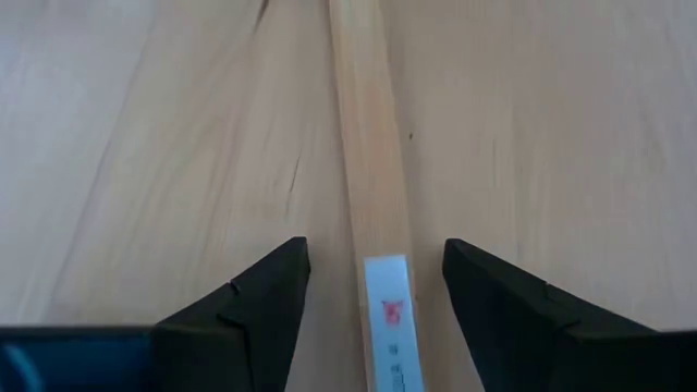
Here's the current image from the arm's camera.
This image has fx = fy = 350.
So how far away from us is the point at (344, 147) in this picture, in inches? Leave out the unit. 4.0
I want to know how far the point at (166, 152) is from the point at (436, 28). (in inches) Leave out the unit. 3.7
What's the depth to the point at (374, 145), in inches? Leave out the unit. 4.0
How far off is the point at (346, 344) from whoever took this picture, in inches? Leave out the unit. 3.6
